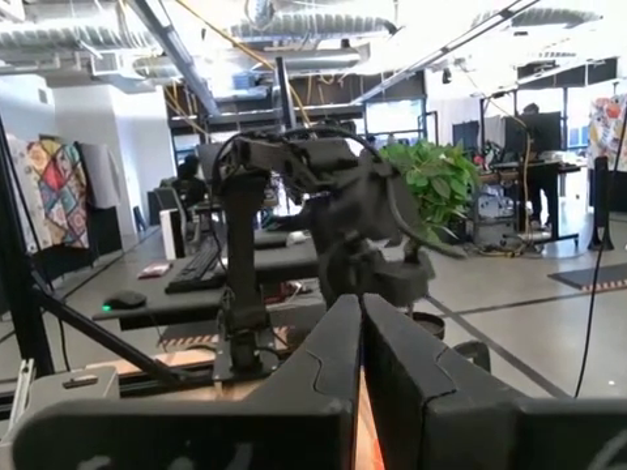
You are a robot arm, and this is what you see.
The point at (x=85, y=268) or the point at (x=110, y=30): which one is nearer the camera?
point at (x=110, y=30)
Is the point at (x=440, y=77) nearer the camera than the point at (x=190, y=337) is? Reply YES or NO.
NO
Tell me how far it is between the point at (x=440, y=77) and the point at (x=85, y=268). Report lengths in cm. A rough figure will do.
512
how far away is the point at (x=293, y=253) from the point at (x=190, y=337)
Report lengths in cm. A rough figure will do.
36
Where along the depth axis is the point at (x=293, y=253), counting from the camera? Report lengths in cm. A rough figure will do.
120
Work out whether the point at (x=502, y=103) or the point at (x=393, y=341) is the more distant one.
point at (x=502, y=103)
